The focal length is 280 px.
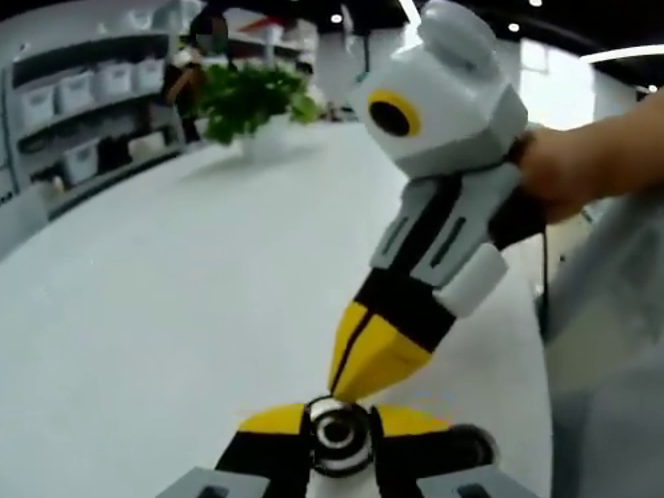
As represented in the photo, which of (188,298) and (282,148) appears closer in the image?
(188,298)

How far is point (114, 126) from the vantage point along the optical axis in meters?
1.82

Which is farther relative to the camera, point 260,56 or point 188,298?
point 260,56

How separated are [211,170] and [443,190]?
758mm

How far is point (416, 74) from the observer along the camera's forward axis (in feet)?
0.32

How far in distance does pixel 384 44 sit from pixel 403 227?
556.8 centimetres

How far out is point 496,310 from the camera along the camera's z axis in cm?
22.4

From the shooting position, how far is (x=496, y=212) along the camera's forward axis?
10.3 cm

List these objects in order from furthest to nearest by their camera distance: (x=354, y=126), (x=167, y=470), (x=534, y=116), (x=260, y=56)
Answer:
(x=534, y=116) → (x=260, y=56) → (x=354, y=126) → (x=167, y=470)

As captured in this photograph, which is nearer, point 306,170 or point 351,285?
point 351,285

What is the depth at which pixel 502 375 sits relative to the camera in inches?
6.48

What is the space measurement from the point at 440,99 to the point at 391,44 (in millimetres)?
5538

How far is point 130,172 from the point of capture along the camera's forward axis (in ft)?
6.54

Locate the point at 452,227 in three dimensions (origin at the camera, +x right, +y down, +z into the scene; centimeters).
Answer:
(5.3, -1.0, 11.8)

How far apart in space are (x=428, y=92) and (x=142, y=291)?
32.5cm

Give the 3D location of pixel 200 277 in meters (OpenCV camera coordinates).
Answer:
(-0.145, 0.029, 0.288)

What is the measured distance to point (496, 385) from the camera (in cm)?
15.9

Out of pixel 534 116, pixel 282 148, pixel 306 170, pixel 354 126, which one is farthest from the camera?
pixel 534 116

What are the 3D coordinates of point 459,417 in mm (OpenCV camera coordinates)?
(81, 105, 143)

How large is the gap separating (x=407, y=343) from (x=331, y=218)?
0.995 feet

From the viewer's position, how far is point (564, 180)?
0.11 m

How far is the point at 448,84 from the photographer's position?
3.73 inches

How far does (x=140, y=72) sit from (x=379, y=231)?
2323 millimetres
